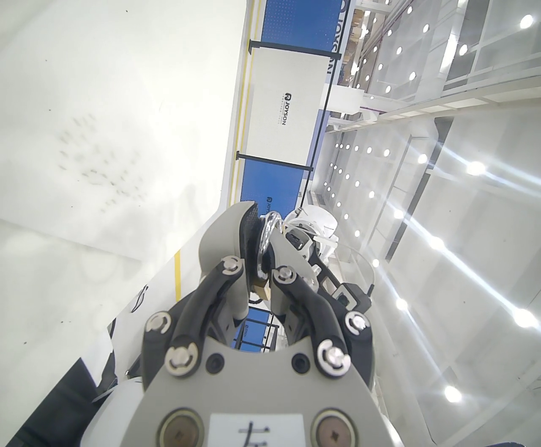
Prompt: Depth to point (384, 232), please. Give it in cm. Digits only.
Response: 859.4

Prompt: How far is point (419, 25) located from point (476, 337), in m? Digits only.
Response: 11.438

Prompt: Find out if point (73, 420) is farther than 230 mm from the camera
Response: yes

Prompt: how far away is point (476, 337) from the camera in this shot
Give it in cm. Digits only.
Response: 524.5

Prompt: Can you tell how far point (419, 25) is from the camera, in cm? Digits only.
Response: 720.1

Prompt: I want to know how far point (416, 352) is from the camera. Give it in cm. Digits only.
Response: 658.7

